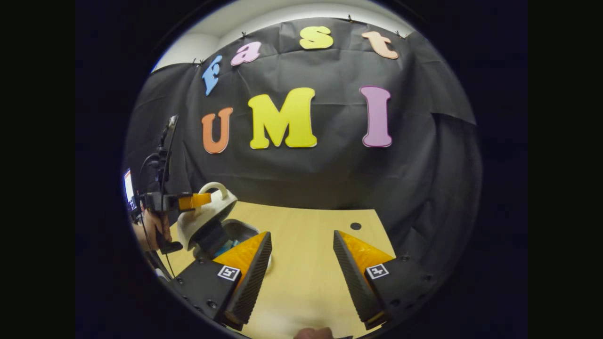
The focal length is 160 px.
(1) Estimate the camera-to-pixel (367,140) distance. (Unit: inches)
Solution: Approximately 24 inches
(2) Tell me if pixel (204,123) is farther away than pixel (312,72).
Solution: Yes
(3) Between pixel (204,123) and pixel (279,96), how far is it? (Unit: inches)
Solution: Approximately 19 inches
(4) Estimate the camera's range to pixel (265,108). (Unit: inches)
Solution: Approximately 26 inches
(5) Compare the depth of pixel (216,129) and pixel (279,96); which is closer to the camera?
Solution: Pixel (279,96)
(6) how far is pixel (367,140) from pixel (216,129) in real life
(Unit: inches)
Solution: Approximately 31 inches
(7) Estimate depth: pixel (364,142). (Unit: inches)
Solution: Approximately 25 inches
